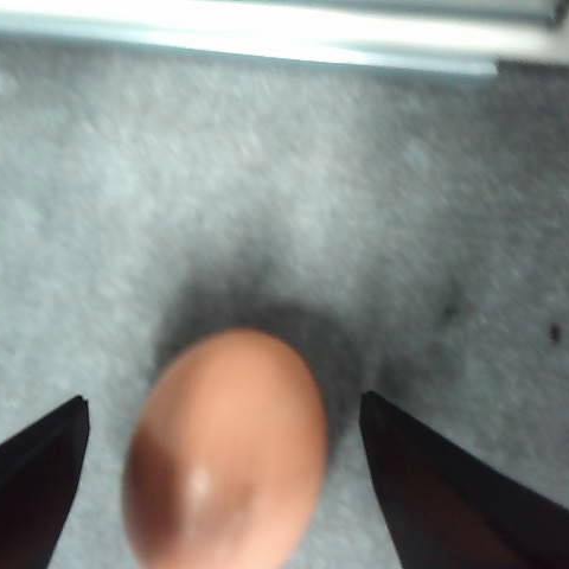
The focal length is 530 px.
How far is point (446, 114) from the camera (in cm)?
13.8
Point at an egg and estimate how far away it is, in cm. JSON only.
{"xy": [229, 449], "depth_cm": 10.7}
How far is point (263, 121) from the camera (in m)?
0.148
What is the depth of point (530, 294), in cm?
13.0
